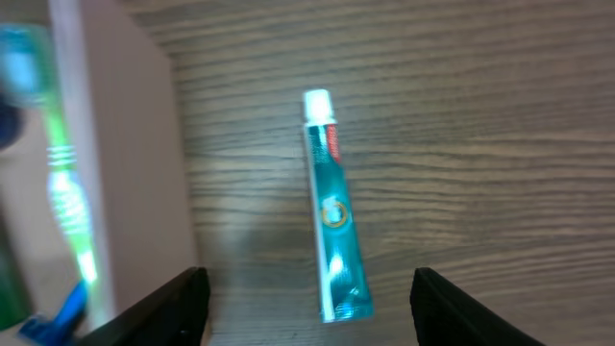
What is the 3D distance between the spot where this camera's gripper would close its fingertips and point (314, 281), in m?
0.114

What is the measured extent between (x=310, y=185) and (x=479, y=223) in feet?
0.388

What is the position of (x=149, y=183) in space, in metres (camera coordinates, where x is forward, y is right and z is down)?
(0.140, -0.070, 0.005)

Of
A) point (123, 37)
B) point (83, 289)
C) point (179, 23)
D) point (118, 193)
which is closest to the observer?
point (118, 193)

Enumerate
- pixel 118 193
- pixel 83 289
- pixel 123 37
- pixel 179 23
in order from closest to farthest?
pixel 118 193 → pixel 123 37 → pixel 83 289 → pixel 179 23

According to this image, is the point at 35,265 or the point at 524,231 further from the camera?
the point at 524,231

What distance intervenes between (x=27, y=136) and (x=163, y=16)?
116 millimetres

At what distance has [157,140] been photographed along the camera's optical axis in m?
0.157

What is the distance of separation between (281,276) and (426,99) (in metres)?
0.155

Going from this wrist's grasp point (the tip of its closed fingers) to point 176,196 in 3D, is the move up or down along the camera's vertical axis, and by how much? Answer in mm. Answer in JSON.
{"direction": "up", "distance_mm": 21}

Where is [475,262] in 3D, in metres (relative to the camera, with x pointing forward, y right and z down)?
(0.210, 0.116, 0.062)

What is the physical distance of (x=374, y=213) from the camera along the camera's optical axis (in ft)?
0.683

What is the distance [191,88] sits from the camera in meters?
0.206

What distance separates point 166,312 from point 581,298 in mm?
269

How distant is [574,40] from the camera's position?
226 mm

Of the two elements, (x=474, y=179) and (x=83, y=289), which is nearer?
(x=83, y=289)

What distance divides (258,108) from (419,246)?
0.142 metres

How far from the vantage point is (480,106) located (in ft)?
0.715

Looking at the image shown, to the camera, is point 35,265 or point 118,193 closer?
point 118,193

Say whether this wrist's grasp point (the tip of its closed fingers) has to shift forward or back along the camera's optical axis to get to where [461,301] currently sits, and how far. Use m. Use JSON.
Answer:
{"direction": "back", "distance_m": 0.025}

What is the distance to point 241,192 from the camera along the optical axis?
0.669ft

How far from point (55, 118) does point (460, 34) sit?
10.04 inches

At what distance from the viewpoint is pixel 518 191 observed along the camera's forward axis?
0.215m

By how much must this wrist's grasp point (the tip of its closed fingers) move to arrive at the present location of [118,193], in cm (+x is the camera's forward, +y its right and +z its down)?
(1.7, -6.7, -2.7)

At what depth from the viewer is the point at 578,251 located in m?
0.215

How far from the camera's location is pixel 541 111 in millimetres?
221

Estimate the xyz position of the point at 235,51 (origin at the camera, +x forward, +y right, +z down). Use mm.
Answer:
(210, -46, -81)
